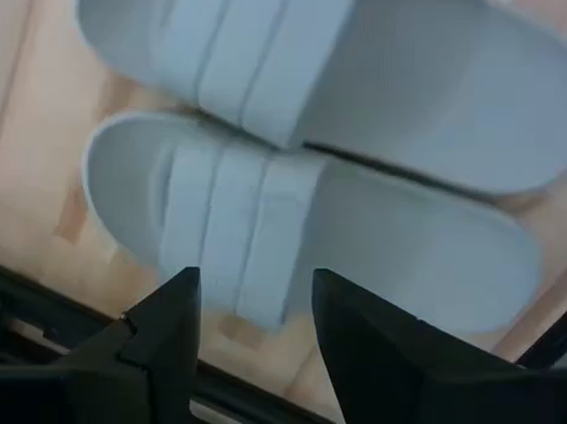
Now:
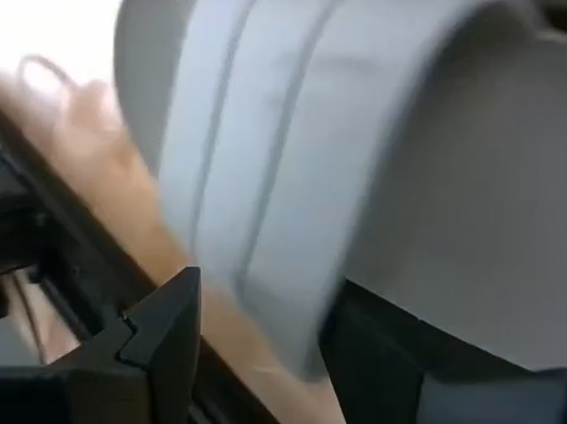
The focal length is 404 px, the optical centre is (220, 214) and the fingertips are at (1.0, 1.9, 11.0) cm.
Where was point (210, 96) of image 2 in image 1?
[200, 216]
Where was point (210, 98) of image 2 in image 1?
[200, 217]
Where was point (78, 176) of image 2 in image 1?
[13, 256]
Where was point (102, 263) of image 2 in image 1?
[69, 319]
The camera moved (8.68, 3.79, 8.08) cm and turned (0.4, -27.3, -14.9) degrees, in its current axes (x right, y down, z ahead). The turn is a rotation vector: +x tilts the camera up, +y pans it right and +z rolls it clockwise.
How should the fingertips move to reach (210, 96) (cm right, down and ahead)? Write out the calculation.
In image 1: (200, 216)
Lens distortion: small
Without the rotation = (200, 216) rotated by (-0.4, 27.3, 14.9) degrees = (401, 240)
Disparity in x = 401 - 210 = 191 px
Pixels from centre = 401 - 220 = 181 px
Depth = (focal length * move right - pixels from centre * move ahead) / disparity = (404 * 8.68 - 181 * 8.08) / 191 = (3506.72 - 1462.48) / 191 = 2044.24 / 191 = 10.7 cm
Right of the camera = (x - centre x) * depth / focal length = (210 - 220) * 10.7 / 404 = -0.3 cm
Down from the camera = (y - centre y) * depth / focal length = (96 - 214) * 10.7 / 404 = -3.1 cm
Offset = (right, down, depth) - fingertips = (-0.3, -3.1, 10.7) - (1.0, 1.9, 11.0) = (-1.3, -5.0, -0.3) cm
Between the fingers? no
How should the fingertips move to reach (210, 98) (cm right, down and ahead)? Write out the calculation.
In image 1: (200, 217)
Lens distortion: small
Without the rotation = (200, 217) rotated by (-0.4, 27.3, 14.9) degrees = (401, 242)
Disparity in x = 401 - 210 = 191 px
Pixels from centre = 401 - 220 = 181 px
Depth = (focal length * move right - pixels from centre * move ahead) / disparity = (404 * 8.68 - 181 * 8.08) / 191 = (3506.72 - 1462.48) / 191 = 2044.24 / 191 = 10.7 cm
Right of the camera = (x - centre x) * depth / focal length = (210 - 220) * 10.7 / 404 = -0.3 cm
Down from the camera = (y - centre y) * depth / focal length = (98 - 214) * 10.7 / 404 = -3.1 cm
Offset = (right, down, depth) - fingertips = (-0.3, -3.1, 10.7) - (1.0, 1.9, 11.0) = (-1.3, -5.0, -0.3) cm
Between the fingers? no
